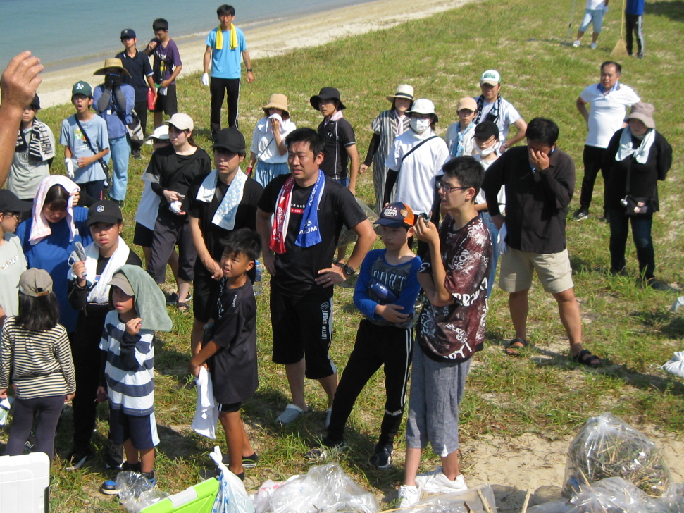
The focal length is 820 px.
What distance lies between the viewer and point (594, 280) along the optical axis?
8.22m

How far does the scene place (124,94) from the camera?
31.9 feet

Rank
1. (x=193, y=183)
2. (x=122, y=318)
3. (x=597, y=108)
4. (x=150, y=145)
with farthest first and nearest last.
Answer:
(x=150, y=145) > (x=597, y=108) > (x=193, y=183) > (x=122, y=318)

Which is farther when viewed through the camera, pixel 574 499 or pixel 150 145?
pixel 150 145

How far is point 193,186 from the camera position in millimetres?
6493

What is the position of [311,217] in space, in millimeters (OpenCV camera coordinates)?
(-201, -258, 5383)

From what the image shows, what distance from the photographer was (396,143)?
7.46 metres

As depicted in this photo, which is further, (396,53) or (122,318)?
(396,53)

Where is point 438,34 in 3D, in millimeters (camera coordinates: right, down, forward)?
(2416, -5592, 20620)

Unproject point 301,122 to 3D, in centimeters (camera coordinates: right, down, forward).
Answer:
(-66, -220, 1337)

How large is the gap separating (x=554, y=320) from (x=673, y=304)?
1.07m

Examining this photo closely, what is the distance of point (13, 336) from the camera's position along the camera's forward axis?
4570 mm

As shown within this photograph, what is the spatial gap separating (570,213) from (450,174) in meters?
5.81

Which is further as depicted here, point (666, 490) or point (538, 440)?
point (538, 440)

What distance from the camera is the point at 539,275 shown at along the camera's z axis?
6.51m

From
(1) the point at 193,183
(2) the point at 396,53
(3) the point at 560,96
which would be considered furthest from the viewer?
(2) the point at 396,53

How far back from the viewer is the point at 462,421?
5872 millimetres

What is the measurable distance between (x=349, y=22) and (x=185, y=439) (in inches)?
852

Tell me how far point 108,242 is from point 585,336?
4140mm

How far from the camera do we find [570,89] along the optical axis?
1582cm

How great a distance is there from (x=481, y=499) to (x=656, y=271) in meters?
4.97

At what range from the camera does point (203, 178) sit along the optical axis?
641 cm

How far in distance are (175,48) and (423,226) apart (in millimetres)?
8707
